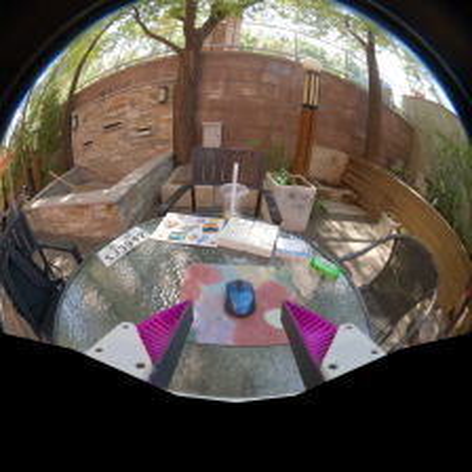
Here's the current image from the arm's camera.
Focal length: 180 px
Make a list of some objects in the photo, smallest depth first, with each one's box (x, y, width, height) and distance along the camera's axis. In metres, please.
- blue computer mouse: [225, 280, 30, 36]; 0.353 m
- colorful mouse pad: [179, 263, 118, 83]; 0.400 m
- green plastic package: [310, 255, 31, 25]; 0.458 m
- white book: [242, 221, 36, 36]; 0.508 m
- white book: [217, 217, 36, 34]; 0.512 m
- sticker sheet: [152, 213, 73, 34]; 0.560 m
- clear plastic cup: [219, 183, 30, 38]; 0.587 m
- black patio chair: [158, 148, 124, 77]; 1.134 m
- white stone planter: [261, 173, 55, 59]; 1.727 m
- wooden lamp post: [291, 59, 31, 118]; 1.859 m
- white stone planter: [375, 213, 25, 25]; 1.878 m
- white stone planter: [160, 164, 53, 45]; 2.327 m

